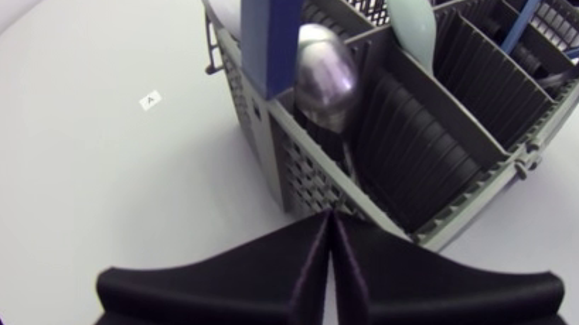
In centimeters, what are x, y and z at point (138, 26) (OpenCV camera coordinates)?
(-17.0, -14.4, 30.0)

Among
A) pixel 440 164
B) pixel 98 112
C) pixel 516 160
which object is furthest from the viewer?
pixel 98 112

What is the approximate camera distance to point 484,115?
17.1cm

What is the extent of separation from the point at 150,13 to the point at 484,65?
33.2cm

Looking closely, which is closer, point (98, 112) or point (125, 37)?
point (98, 112)

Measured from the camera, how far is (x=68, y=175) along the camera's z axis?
0.723ft

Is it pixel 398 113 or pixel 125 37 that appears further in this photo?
pixel 125 37

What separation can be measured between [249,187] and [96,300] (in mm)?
139

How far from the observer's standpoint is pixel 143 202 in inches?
8.27

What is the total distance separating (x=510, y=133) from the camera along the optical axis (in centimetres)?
15.8

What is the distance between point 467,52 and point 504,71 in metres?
0.03

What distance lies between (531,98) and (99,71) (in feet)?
1.17

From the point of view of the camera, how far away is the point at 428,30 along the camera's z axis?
0.461 ft

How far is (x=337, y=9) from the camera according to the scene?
161 millimetres

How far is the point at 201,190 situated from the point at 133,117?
93 mm

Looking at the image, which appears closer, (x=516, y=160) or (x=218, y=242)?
(x=516, y=160)

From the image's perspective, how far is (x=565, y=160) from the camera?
214 mm

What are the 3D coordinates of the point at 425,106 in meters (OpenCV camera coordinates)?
(0.067, -0.027, 0.146)

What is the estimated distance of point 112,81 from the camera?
26.4cm

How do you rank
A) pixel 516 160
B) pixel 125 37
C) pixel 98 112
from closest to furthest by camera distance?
pixel 516 160 < pixel 98 112 < pixel 125 37

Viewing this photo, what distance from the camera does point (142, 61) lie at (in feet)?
0.90

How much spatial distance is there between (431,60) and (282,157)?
90 millimetres

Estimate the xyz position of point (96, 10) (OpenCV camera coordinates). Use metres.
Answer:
(-0.253, -0.185, 0.323)
